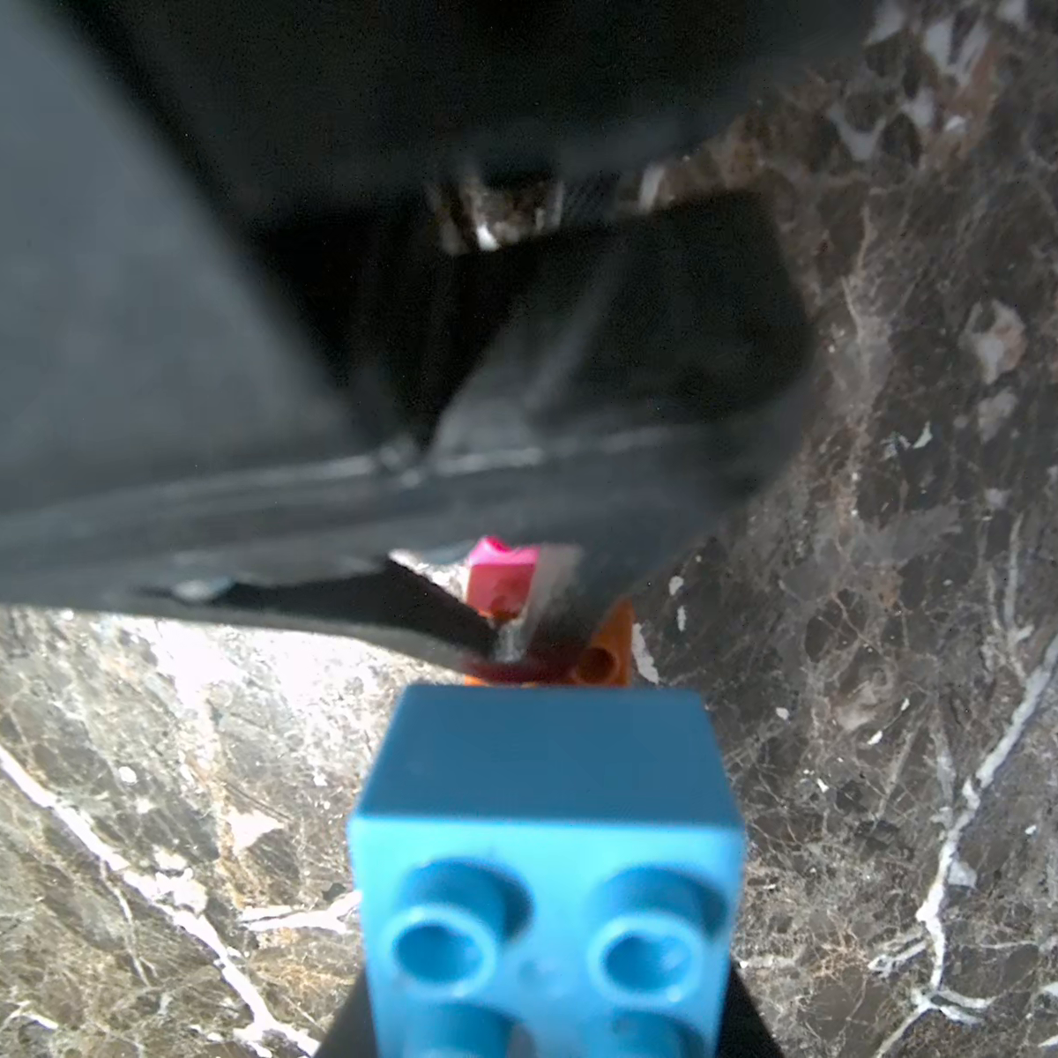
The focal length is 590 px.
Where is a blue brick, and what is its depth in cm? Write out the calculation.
Pixel: (544, 831)
Edges: (354, 871), (741, 871)
Size in pixels = 741 - 354 = 387 px
Real size ≈ 3.1 cm
Distance from the camera = focal length * real size / size in pixels = 590 * 3.1 / 387 = 4.7 cm
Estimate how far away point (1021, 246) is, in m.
0.121
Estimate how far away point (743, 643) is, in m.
0.157
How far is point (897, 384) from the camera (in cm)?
13.1
